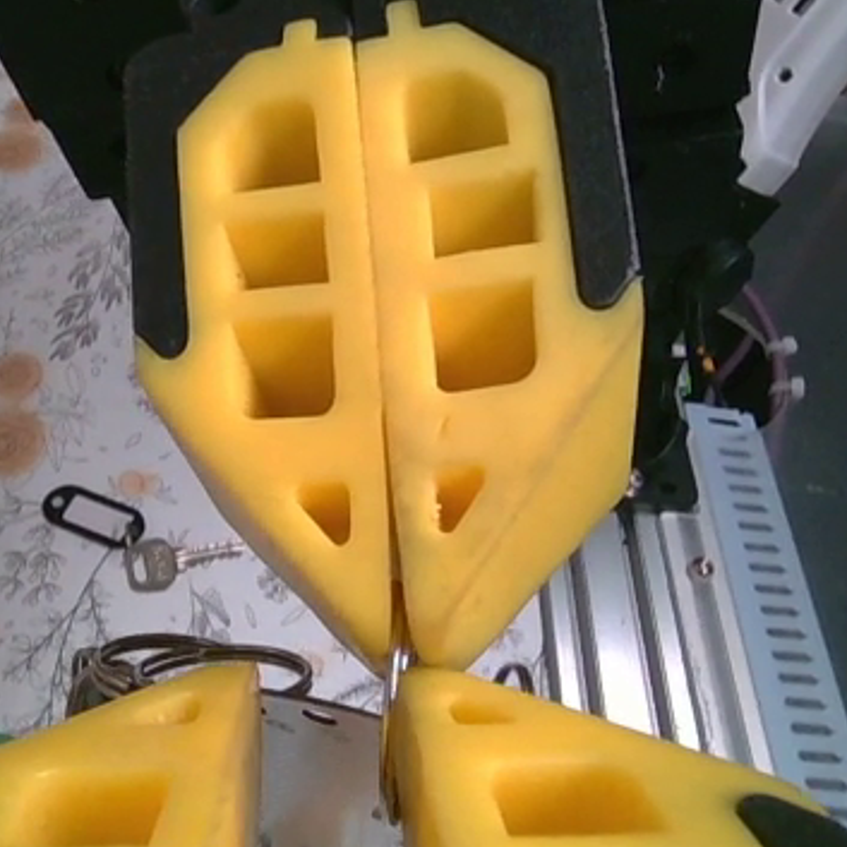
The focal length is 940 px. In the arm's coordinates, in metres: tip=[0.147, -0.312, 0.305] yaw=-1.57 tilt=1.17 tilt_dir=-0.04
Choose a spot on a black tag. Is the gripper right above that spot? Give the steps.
Black tag: pixel (92, 514)
Where the gripper would land: (328, 703)
Offset right in the image ≈ -0.079 m
Offset up in the image ≈ 0.192 m
Image right, in the arm's axes = (cos(yaw), sin(yaw)) = (cos(-1.57), sin(-1.57)) = (0.001, -1.000)
Image up, in the arm's axes = (-sin(yaw), cos(yaw)) = (1.000, 0.001)
Move = offset right * image right + offset up * image up = -0.079 * (0.001, -1.000) + 0.192 * (1.000, 0.001) = (0.192, 0.079) m
Target = tip + move = (0.147, -0.312) + (0.192, 0.079) = (0.339, -0.233) m
Length of the move = sqrt(0.192^2 + 0.079^2) = 0.208 m
Lined up (within 0.02 m)? 0.208 >= 0.02, so no
